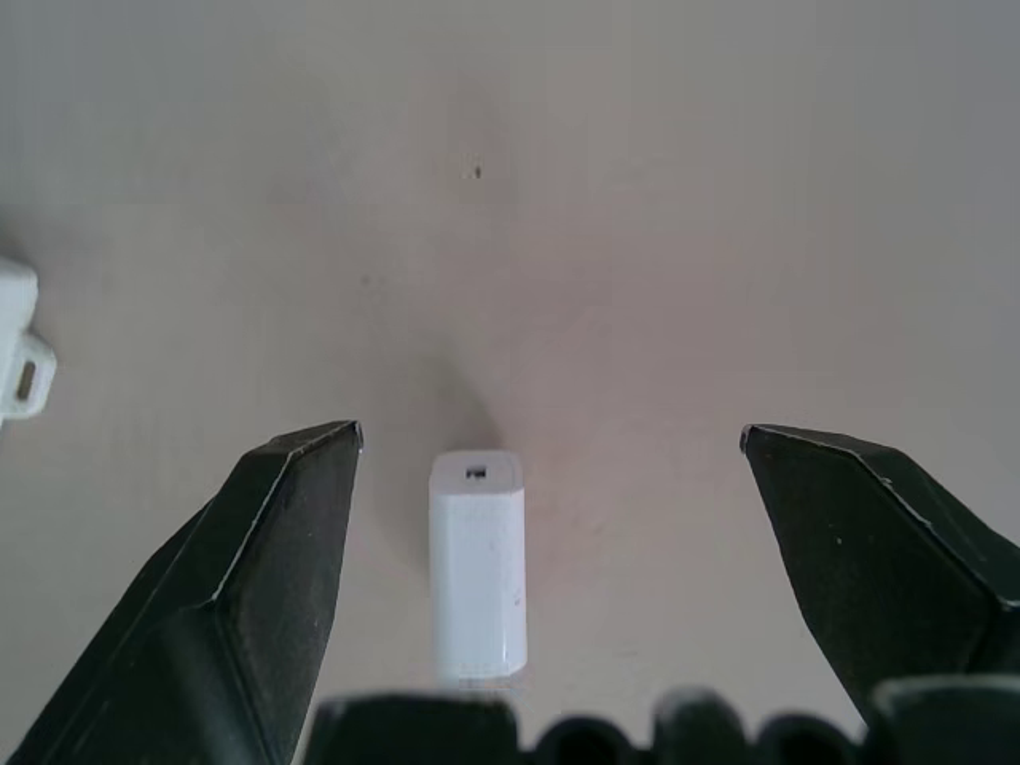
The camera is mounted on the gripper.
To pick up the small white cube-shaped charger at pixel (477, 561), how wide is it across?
It measures about 20 millimeters.
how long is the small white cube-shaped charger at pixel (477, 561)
Around 49 millimeters, longest side.
